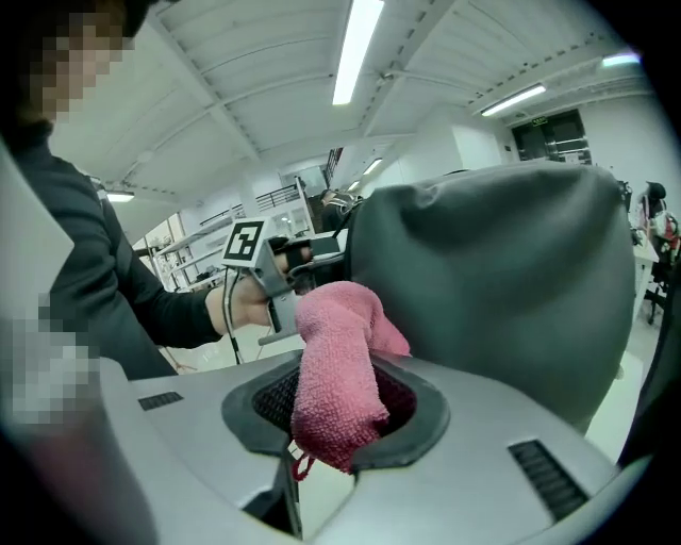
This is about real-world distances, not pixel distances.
measured distance the point at 279,145 to the point at 312,132: 0.67 m
the point at 279,145 depth value: 2.53 m
the point at 312,132 range from camera: 2.43 m
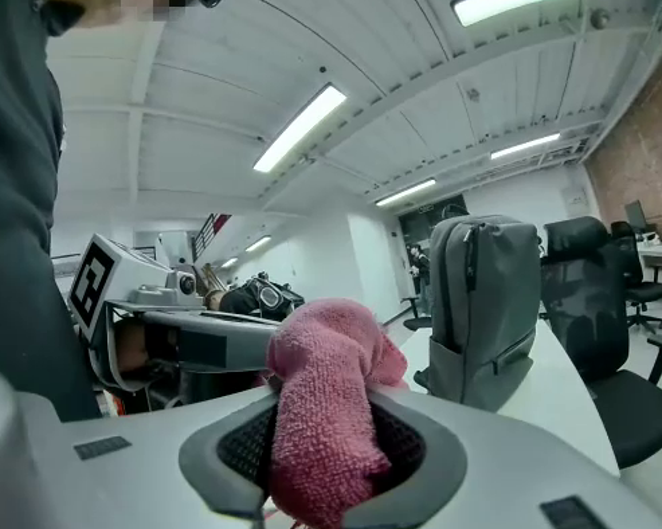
measured distance the point at 202,184 to the point at 363,271: 3.20 m
the point at 363,271 depth value: 3.97 m
the point at 441,157 range from camera: 3.35 m
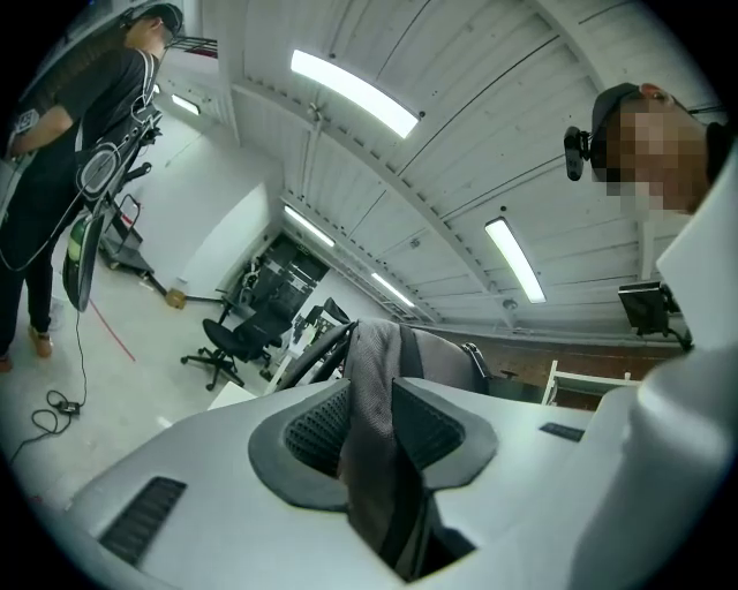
measured distance the point at 260,159 to the point at 235,339: 3.06 m
the point at 260,159 depth value: 2.36 m
the point at 429,203 range from camera: 1.95 m
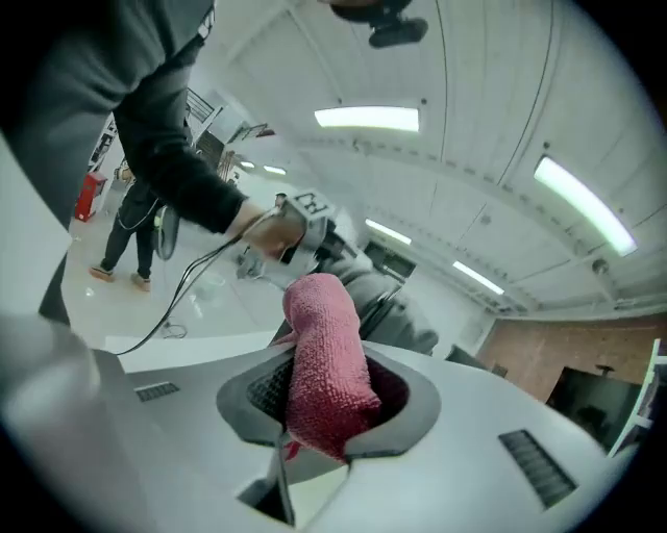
measured distance the point at 362,170 to the point at 411,192: 1.02 m
the point at 254,228 depth value: 0.22 m
the point at 362,170 range from camera: 2.75 m
